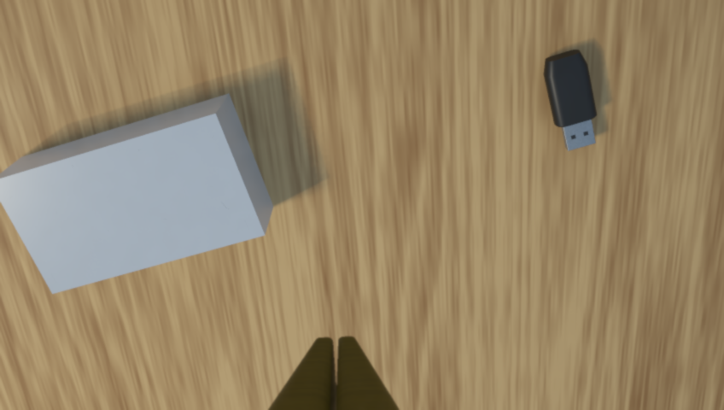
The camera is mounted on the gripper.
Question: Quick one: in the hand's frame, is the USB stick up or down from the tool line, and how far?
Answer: 1 centimetre up.

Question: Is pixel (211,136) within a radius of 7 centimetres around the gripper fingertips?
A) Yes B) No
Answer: B

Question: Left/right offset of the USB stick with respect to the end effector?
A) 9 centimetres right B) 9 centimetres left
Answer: A

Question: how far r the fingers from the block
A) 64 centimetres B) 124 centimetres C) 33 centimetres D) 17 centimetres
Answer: D

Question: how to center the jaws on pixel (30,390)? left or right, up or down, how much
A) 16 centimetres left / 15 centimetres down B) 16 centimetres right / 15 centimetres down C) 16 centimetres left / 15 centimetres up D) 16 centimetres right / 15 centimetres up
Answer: A

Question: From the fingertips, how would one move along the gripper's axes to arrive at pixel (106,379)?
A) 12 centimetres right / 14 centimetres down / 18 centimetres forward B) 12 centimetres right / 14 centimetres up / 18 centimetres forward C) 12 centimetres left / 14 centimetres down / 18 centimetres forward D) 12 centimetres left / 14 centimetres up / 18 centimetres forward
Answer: C

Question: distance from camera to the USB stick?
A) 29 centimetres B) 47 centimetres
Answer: A

